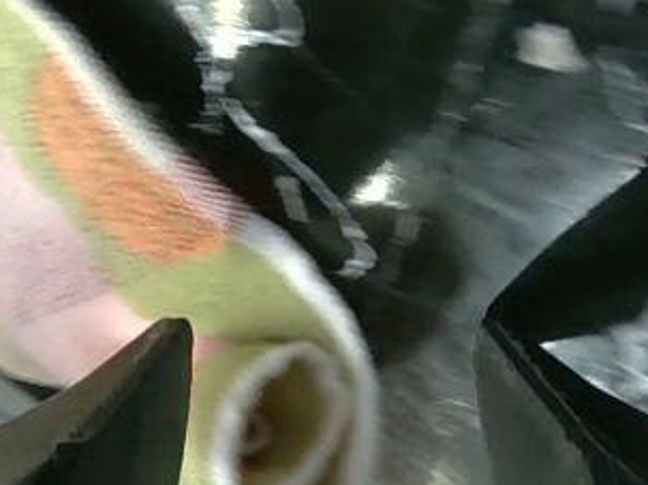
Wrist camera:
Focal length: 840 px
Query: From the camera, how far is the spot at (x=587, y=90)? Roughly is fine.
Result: 10cm
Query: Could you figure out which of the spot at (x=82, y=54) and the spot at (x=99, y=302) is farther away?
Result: the spot at (x=99, y=302)
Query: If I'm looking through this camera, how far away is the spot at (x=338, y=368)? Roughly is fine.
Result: 16cm
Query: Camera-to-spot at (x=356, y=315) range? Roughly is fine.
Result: 17cm
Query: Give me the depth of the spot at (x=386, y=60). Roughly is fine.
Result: 12cm
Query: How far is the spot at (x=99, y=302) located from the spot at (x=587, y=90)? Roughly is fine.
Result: 12cm
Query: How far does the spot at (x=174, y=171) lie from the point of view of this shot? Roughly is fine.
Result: 15cm
